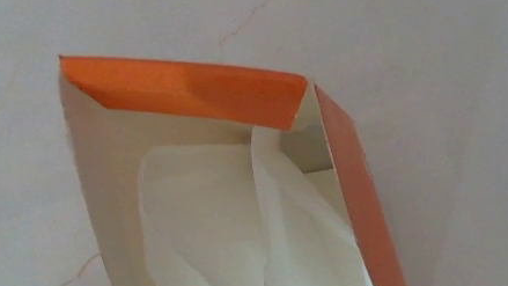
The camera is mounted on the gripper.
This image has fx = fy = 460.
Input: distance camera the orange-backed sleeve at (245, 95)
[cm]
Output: 8.7
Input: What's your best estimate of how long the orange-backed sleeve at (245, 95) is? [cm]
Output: 4.9
